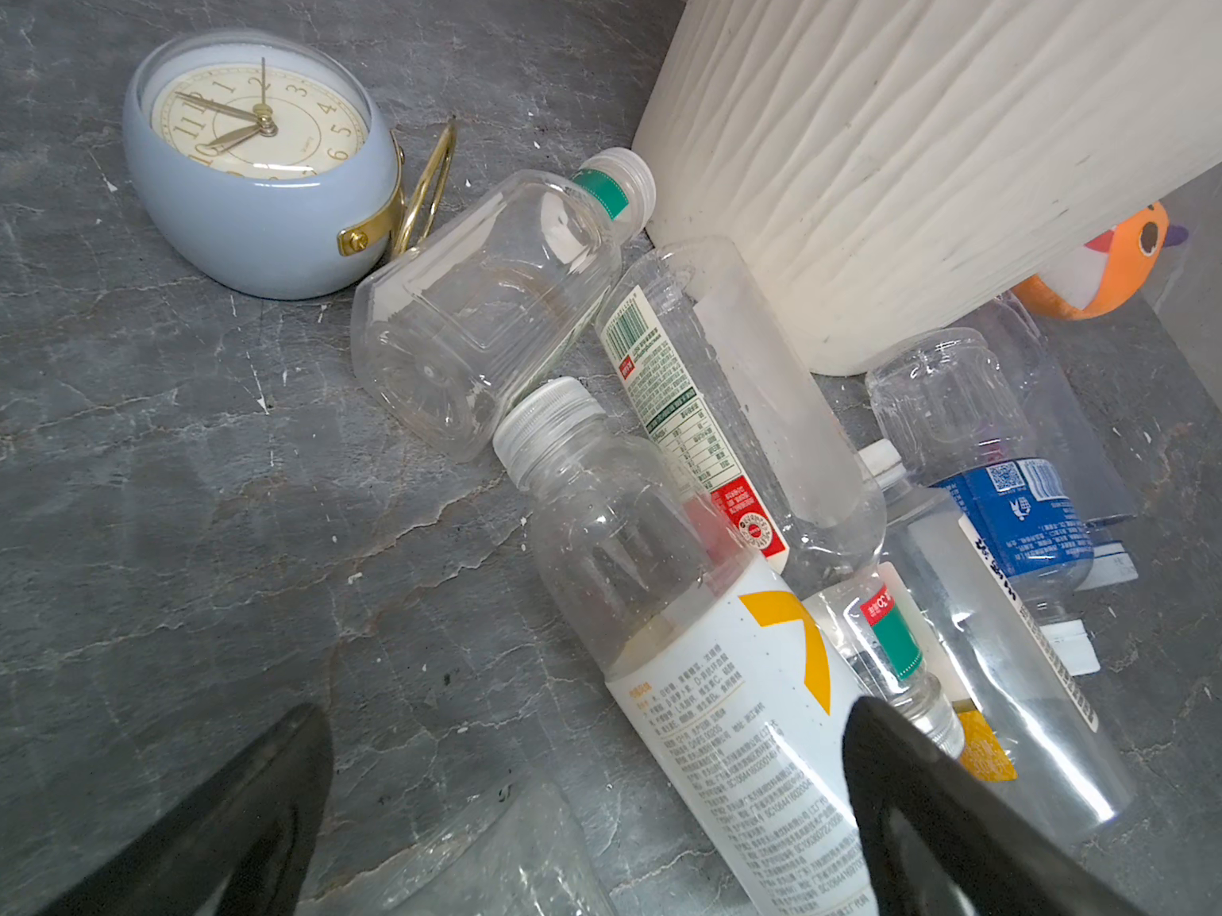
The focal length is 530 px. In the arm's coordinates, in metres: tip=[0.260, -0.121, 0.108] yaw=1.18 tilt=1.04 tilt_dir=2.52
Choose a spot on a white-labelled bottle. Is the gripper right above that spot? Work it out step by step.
White-labelled bottle: pixel (731, 685)
Going straight down, the gripper lands at: (479, 756)
Offset right in the image ≈ 0.057 m
Offset up in the image ≈ 0.015 m
Image right, in the arm's axes = (cos(yaw), sin(yaw)) = (cos(1.18), sin(1.18)) = (0.381, 0.925)
Image up, in the arm's axes = (-sin(yaw), cos(yaw)) = (-0.925, 0.381)
Move = offset right × image right + offset up × image up = 0.057 × (0.381, 0.925) + 0.015 × (-0.925, 0.381) = (0.008, 0.058) m
New position = tip + move = (0.260, -0.121) + (0.008, 0.058) = (0.268, -0.063) m
Distance to move = √(0.008² + 0.058²) = 0.059 m
Lined up (within 0.02 m)? 0.059 ≥ 0.02, so no
